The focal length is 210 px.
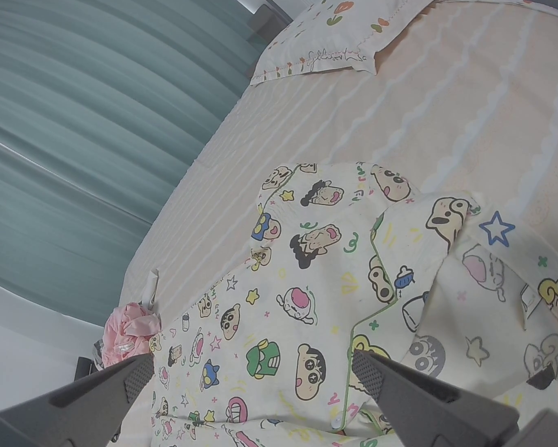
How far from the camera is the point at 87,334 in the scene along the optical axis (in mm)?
1596

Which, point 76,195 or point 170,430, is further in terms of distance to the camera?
point 76,195

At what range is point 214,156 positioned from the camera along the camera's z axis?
83.8 cm

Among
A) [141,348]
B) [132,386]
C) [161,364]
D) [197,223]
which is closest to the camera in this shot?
[132,386]

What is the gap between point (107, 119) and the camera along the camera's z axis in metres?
1.035

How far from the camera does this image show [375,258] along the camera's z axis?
0.604 feet

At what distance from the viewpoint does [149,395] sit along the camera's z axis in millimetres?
334

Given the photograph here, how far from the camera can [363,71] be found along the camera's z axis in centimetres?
35.3

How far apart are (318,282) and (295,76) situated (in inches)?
24.48

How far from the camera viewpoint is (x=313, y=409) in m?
0.144

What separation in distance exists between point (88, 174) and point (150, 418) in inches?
61.82

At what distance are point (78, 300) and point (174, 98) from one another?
85.19 inches

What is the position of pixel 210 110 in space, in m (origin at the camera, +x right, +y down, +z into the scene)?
(-0.436, -0.771, 1.303)

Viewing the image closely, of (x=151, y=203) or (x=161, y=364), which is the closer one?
(x=161, y=364)

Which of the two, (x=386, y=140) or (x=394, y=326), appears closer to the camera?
(x=394, y=326)

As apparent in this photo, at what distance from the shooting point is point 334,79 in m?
0.414

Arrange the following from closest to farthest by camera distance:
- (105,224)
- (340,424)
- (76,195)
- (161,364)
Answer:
(340,424), (161,364), (76,195), (105,224)

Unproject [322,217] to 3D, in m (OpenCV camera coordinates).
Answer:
(0.051, -0.007, 0.249)

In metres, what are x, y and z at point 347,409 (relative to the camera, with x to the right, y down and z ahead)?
(0.060, 0.142, 0.127)

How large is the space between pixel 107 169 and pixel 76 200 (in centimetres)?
37.0

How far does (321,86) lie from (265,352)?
1.705 ft

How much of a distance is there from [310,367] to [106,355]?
0.598 m

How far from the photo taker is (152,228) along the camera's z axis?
1.228m
